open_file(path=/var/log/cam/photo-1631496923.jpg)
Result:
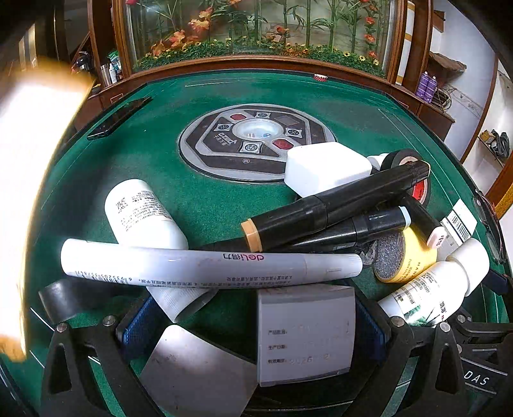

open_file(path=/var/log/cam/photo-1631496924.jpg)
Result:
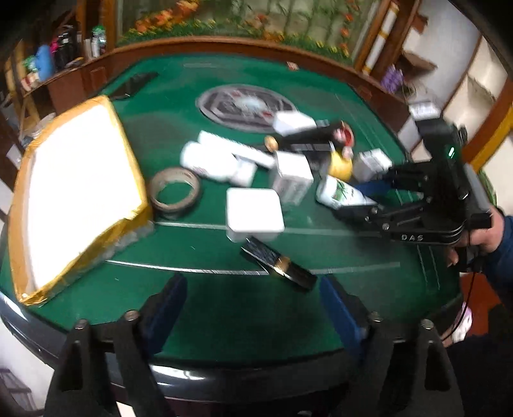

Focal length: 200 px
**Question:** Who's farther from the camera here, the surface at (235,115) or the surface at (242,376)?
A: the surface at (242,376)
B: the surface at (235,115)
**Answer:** B

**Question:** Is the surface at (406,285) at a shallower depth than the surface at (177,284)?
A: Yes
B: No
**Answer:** B

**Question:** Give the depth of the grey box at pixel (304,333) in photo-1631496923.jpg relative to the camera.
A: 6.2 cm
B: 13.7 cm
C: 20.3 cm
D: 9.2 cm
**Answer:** A

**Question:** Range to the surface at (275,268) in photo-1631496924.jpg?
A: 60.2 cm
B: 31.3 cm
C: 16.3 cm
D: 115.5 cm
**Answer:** C

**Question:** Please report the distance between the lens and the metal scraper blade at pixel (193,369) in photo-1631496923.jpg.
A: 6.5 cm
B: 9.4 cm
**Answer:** A

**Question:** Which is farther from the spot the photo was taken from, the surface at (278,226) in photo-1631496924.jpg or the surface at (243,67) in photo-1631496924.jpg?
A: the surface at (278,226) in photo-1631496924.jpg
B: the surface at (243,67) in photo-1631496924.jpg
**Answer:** B

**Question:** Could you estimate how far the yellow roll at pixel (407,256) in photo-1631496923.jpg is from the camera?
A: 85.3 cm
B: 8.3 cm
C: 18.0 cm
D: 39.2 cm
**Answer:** B

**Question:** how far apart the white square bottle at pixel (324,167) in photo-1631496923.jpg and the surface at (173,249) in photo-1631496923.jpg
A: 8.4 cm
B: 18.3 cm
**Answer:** A

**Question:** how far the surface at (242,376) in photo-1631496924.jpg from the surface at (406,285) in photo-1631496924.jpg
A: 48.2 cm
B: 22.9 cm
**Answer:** B

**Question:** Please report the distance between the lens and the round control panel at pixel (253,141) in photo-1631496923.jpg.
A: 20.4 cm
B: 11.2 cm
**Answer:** A

